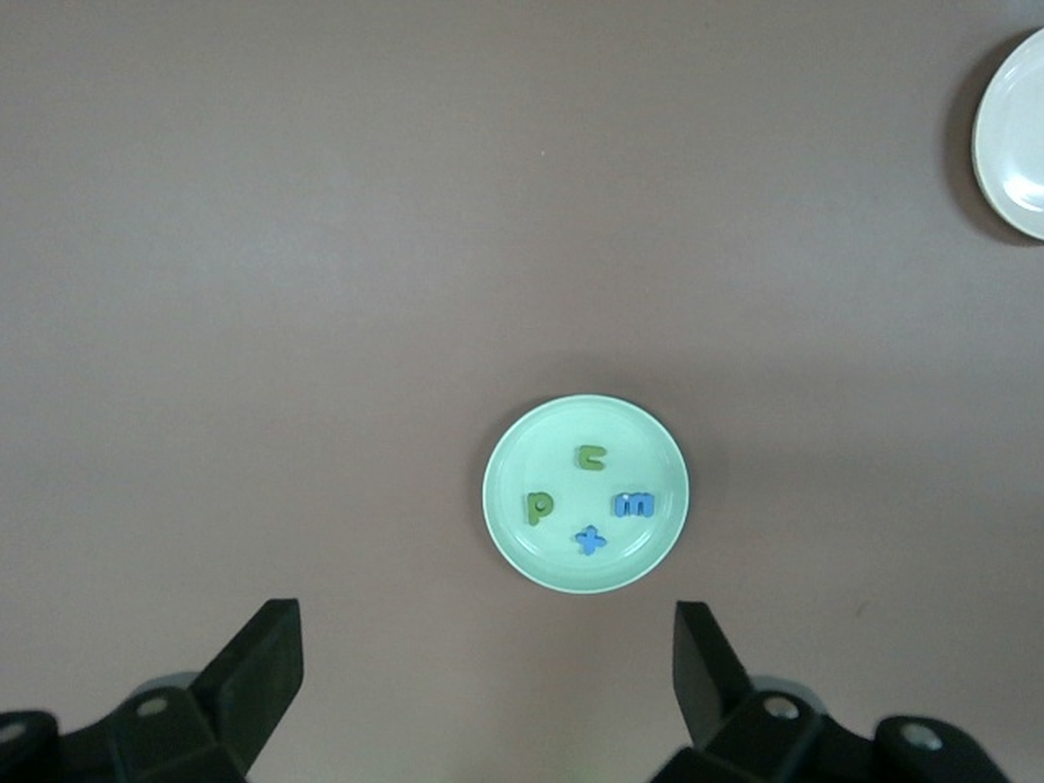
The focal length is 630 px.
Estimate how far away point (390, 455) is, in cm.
62.9
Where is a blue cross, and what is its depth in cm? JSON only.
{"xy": [589, 539], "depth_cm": 63.2}
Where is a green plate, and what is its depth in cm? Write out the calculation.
Position in the image: (584, 488)
Edge pixels: (483, 494), (687, 494)
Size in the image = 687 - 483 = 204 px
Physical size ≈ 19.9 cm
Depth = focal length × physical size / size in the image = 630 × 19.9 / 204 = 61.5 cm
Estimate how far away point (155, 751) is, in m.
0.092
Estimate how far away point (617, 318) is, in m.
0.614
